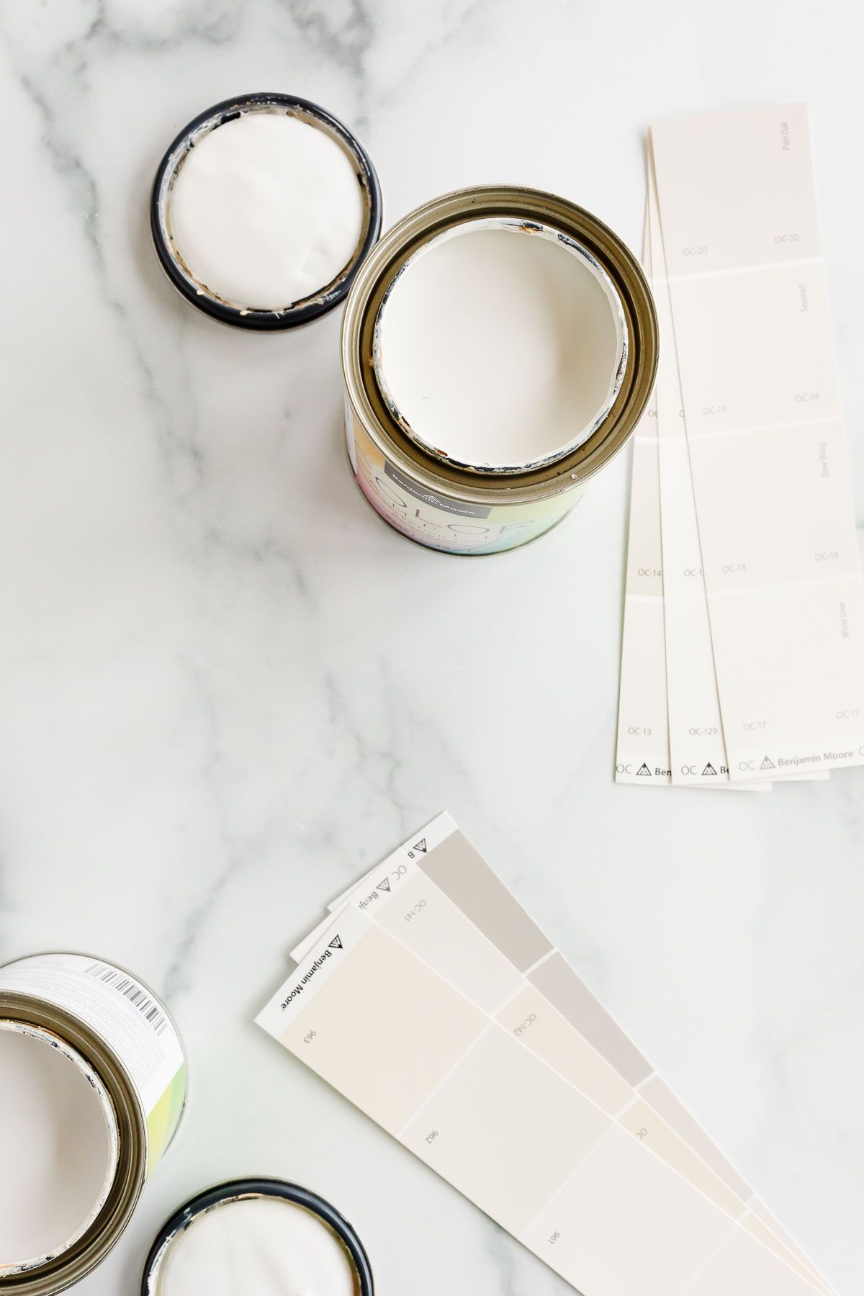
| the cream paint swatch seen at [684, 560] or the open paint can seen at [492, 366] farther away | the cream paint swatch |
| pixel [847, 697] depth estimate | 46.5 centimetres |
| pixel [676, 952] observed depth | 46.9 centimetres |
| pixel [109, 691] camera distance | 46.2 centimetres |
| the cream paint swatch seen at [684, 560] / the open paint can seen at [492, 366] distance | 11.5 centimetres |
| pixel [276, 618] depth | 46.7 centimetres |
| measured distance pixel [676, 952] to pixel [847, 697] | 10.3 centimetres |
